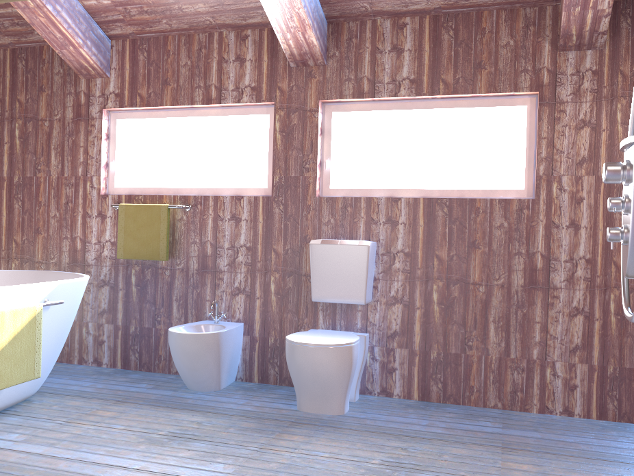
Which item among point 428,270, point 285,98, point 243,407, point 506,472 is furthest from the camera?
point 285,98

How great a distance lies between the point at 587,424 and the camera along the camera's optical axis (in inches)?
121

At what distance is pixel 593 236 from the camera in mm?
3184

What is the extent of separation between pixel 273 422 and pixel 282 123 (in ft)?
5.85

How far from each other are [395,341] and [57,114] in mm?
2800

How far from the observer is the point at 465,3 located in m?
3.35

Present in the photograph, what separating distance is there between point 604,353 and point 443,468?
128 cm

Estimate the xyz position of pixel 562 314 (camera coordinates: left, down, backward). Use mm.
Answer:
(-1318, 408, -3228)

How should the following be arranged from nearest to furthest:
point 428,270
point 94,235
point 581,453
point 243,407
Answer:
point 581,453 → point 243,407 → point 428,270 → point 94,235

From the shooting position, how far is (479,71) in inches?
133

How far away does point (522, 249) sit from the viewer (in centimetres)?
330

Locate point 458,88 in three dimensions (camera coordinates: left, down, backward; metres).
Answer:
(-0.80, -0.84, -3.41)

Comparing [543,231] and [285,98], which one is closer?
[543,231]

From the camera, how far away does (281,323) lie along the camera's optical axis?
374 cm

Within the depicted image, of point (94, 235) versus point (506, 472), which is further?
point (94, 235)

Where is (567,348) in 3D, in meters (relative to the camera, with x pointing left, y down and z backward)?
(-1.34, 0.59, -3.22)

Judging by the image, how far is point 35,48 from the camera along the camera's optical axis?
14.2 ft

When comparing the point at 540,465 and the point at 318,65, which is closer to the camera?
the point at 540,465

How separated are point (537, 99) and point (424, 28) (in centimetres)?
76

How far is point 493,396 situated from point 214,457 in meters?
1.63

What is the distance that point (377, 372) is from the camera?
11.6 feet

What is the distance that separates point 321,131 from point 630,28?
5.80 ft

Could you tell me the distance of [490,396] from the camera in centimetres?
334
